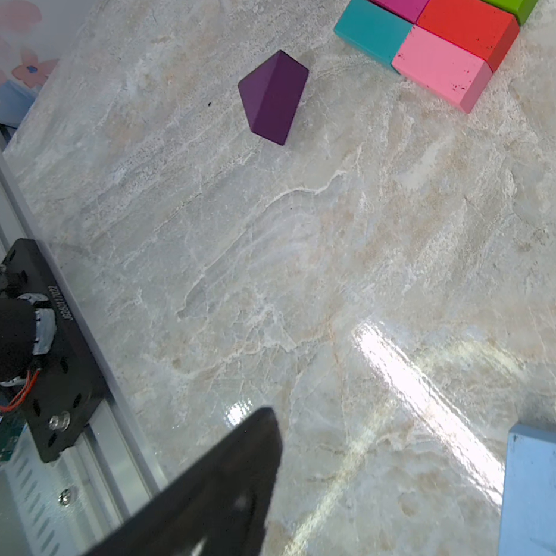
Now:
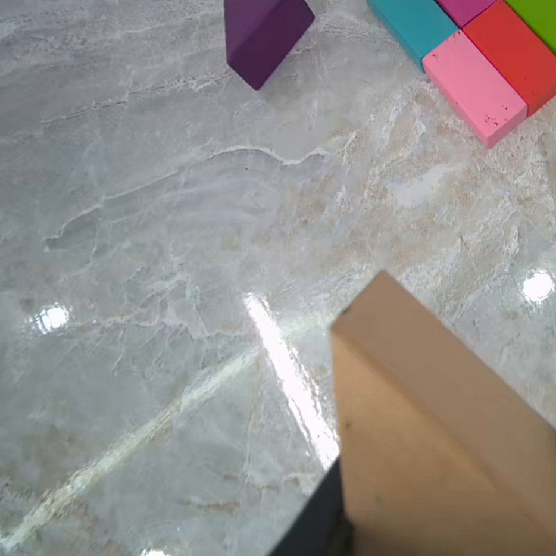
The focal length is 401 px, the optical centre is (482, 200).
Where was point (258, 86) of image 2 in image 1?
[283, 142]
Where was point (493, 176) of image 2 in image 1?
[478, 135]
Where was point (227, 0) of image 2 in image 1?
[240, 85]
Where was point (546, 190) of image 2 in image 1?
[527, 127]
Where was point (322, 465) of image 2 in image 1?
[403, 423]
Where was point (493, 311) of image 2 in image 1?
[508, 249]
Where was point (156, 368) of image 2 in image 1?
[268, 382]
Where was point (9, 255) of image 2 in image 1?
[158, 332]
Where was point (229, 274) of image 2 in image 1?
[299, 294]
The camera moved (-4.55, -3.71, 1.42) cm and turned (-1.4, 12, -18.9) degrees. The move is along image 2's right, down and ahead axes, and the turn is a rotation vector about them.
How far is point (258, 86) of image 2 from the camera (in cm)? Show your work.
Same point in image 1: (283, 142)
Lens distortion: small, but non-square pixels can throw off triangulation
Depth ≈ 24.6 cm
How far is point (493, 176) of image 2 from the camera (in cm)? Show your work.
Same point in image 1: (478, 135)
Lens distortion: small
Corrected for the turn = (478, 135) rotated by (1.4, -12, 18.9) degrees = (418, 112)
Parallax in x = 418 − 493 = -75 px
Pixels from centre = 418 − 482 = -64 px
Depth = (focal length × move right − pixels from centre × move ahead) ÷ parallax = (401 × (-4.55) − (-64) × 1.42) ÷ (-75) = (-1824.55 − (-90.88)) ÷ (-75) = -1733.67 ÷ (-75) = 23.1 cm
